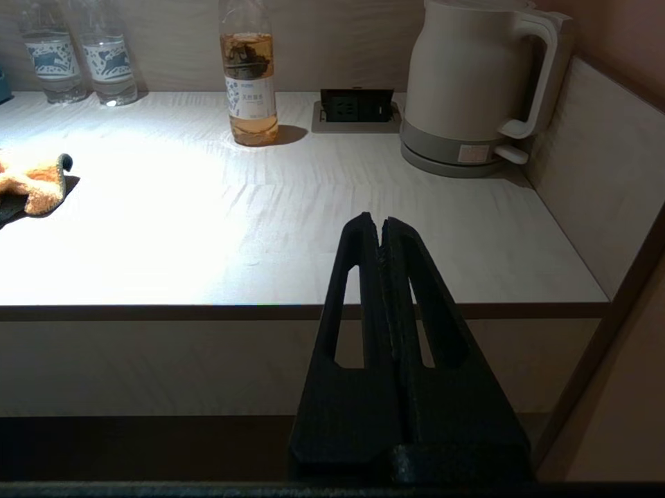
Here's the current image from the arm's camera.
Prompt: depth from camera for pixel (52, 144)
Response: I'd estimate 62.5 centimeters.

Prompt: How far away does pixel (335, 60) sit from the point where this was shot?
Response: Maybe 75.9 centimeters.

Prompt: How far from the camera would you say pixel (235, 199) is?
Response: I'd estimate 51.1 centimeters.

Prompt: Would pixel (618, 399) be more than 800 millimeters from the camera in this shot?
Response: No

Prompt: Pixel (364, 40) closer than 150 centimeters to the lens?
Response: Yes

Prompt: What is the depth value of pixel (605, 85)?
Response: Roughly 38.3 centimeters.

